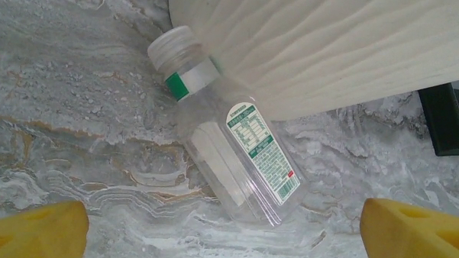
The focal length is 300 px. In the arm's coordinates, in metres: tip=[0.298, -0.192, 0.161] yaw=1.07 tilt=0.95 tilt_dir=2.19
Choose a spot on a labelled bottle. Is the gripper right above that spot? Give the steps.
Labelled bottle: at (235, 147)
Spot straight below the gripper: (116, 219)
Gap right in the image ≈ 0.064 m
Gap up in the image ≈ 0.048 m
Image right, in the arm's axes = (cos(yaw), sin(yaw)) = (cos(1.07), sin(1.07)) = (0.480, 0.877)
Image up, in the arm's axes = (-sin(yaw), cos(yaw)) = (-0.877, 0.480)
Move = gap right × image right + gap up × image up = 0.064 × (0.480, 0.877) + 0.048 × (-0.877, 0.480) = (-0.011, 0.079) m
Goal = tip + move = (0.298, -0.192) + (-0.011, 0.079) = (0.287, -0.113) m
Distance to move = √((-0.011)² + 0.079²) = 0.080 m
Lined up (within 0.02 m)? 0.080 ≥ 0.02, so no
